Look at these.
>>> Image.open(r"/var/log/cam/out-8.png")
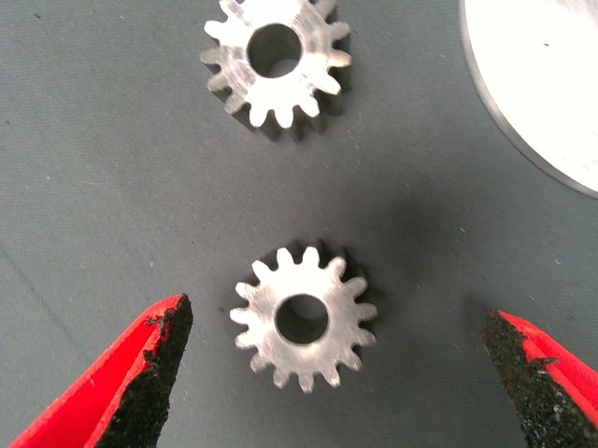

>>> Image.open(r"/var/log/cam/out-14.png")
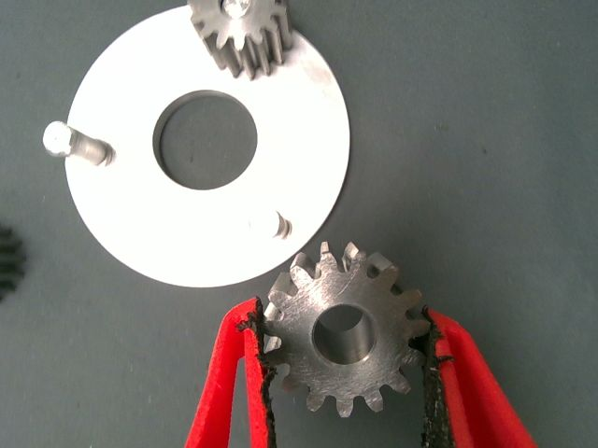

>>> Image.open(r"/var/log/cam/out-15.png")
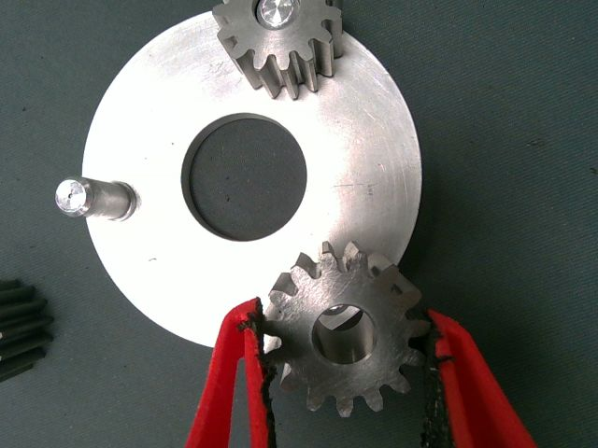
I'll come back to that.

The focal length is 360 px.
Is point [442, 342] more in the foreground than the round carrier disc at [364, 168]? yes
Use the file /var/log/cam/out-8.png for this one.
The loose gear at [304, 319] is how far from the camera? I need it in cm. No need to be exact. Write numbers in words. thirteen centimetres
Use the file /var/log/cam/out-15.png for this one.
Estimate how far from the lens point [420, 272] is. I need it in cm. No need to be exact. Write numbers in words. fourteen centimetres
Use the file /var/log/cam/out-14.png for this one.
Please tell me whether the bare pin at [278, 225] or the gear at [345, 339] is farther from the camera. the bare pin
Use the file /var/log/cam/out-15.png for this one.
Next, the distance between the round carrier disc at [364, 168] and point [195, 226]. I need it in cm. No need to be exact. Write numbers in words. seven centimetres
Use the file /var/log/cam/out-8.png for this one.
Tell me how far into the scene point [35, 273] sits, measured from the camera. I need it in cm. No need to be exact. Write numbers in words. fourteen centimetres
